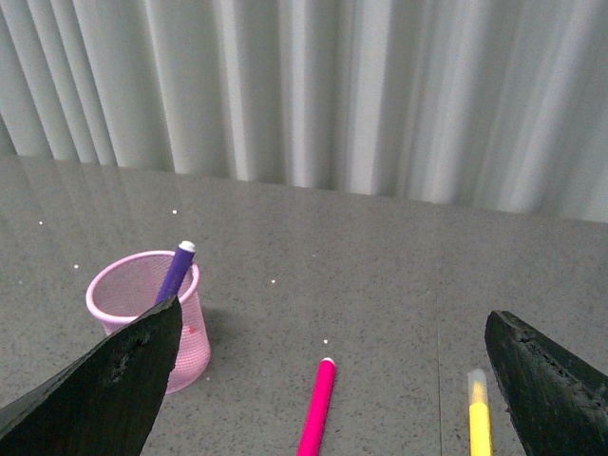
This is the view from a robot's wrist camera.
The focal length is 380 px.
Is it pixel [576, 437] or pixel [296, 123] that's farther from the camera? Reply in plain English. Pixel [296, 123], it's more distant.
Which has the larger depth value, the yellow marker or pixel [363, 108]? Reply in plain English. Pixel [363, 108], by depth.
